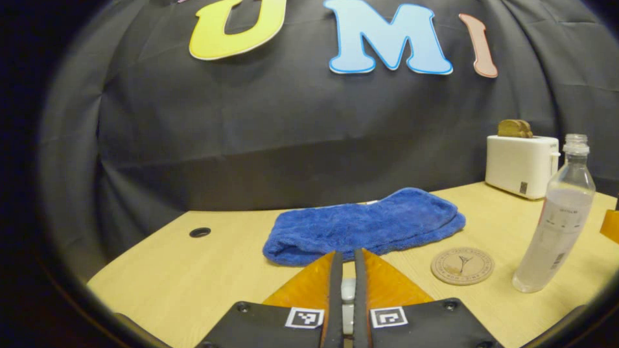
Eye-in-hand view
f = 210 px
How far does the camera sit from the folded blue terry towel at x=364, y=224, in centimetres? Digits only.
34.5

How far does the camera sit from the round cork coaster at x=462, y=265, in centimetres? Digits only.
19.7

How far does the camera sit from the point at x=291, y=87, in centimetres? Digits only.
48.2

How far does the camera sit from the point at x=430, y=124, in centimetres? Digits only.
48.8

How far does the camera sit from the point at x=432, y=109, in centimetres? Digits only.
47.7

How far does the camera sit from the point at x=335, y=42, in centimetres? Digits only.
44.7

